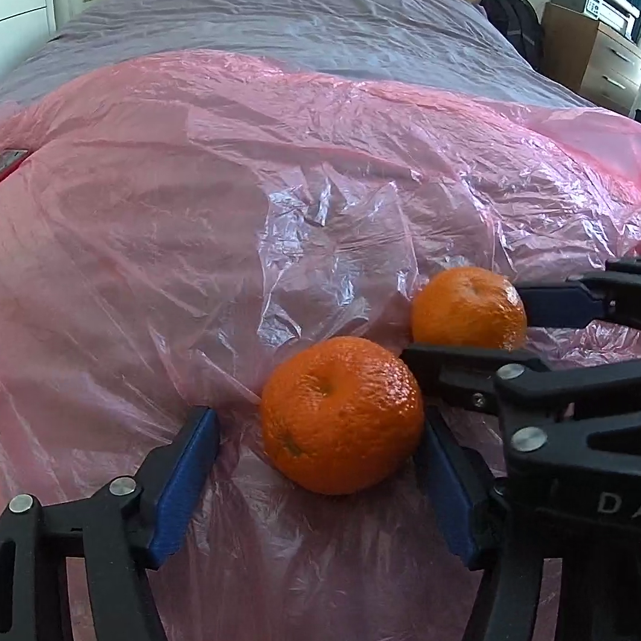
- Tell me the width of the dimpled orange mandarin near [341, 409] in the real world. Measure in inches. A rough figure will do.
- Looks like 2 inches.
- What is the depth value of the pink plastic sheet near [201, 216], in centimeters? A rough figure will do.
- 15 centimeters, roughly.
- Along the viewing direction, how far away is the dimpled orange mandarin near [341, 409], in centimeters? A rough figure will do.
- The depth is 9 centimeters.
